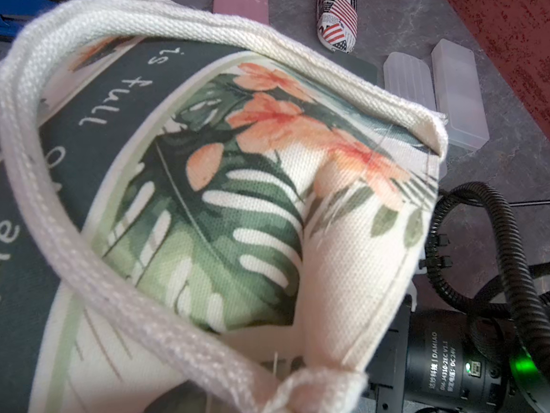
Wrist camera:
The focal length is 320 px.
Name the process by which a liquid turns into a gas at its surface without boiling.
The process is called evaporation.
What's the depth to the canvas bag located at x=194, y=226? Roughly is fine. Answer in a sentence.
The canvas bag located at x=194, y=226 sits 11 centimeters from the camera.
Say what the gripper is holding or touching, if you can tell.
can't tell; no gripper fingers are clearly visible
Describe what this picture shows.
A close-up of a cloth bag with a rope-like handle and a print of orange flowers and green leaves, with clear plastic cases and a black robotic device with a ribbed cable on a grey surface behind it.
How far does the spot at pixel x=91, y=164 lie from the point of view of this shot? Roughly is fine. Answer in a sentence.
The image puts the spot at pixel x=91, y=164 at a depth of 13 centimeters.
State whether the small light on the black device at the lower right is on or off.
on, glowing green
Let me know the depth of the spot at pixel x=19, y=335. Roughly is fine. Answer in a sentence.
The distance between the lens and the spot at pixel x=19, y=335 is 10 centimeters.
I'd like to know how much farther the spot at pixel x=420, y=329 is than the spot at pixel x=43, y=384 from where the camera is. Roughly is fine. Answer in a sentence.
Along the optical axis, the spot at pixel x=420, y=329 is offset behind the spot at pixel x=43, y=384 by 8 centimeters.
